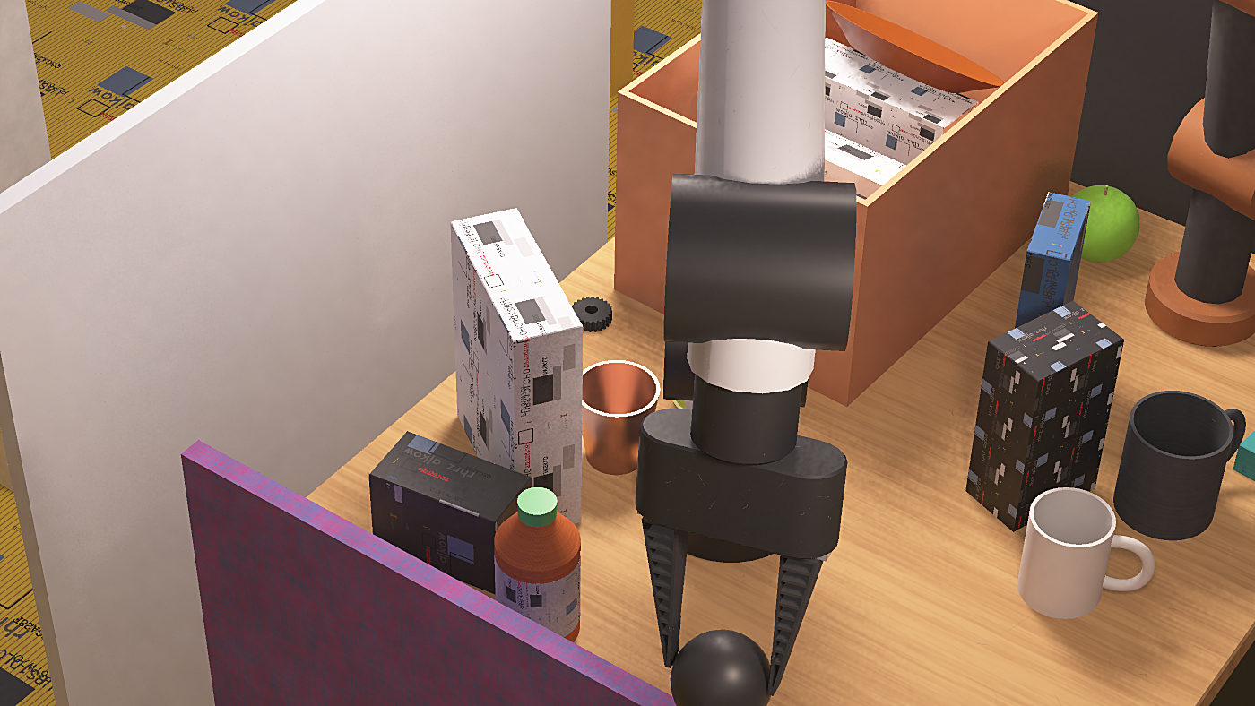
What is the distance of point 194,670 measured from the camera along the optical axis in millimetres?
2490

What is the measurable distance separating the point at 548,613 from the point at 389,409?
76.9 cm

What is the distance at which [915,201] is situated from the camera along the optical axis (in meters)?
2.073

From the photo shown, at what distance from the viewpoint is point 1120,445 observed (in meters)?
2.109

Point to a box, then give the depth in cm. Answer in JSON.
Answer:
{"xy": [517, 356], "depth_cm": 188.2}

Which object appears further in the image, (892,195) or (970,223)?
(970,223)

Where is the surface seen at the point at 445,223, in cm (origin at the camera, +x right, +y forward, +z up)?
(-19.0, 255.5, 13.6)

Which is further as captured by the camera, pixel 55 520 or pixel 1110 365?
pixel 55 520

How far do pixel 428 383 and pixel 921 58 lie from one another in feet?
2.457

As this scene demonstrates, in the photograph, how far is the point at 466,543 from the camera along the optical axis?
6.356 feet

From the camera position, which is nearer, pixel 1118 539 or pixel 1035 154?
pixel 1118 539

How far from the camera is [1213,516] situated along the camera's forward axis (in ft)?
6.693

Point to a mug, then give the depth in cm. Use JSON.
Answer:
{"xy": [1172, 481], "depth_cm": 197.9}

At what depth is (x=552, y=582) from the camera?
1.858 m

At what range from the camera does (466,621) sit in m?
1.772

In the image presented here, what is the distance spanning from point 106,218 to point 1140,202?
1.079 metres

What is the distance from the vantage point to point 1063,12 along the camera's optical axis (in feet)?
7.366

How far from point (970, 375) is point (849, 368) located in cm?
13.0

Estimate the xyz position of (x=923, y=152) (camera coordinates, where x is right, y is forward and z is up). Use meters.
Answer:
(0.250, 2.057, 0.169)
